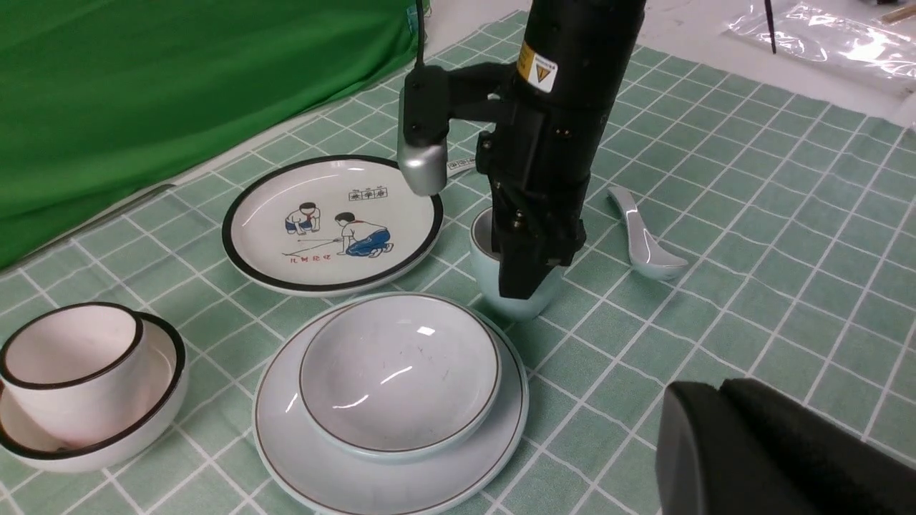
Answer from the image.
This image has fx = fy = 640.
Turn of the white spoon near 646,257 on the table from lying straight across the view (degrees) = 74
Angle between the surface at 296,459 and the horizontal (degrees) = 21
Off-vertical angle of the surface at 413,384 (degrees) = 77
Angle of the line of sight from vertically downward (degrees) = 48
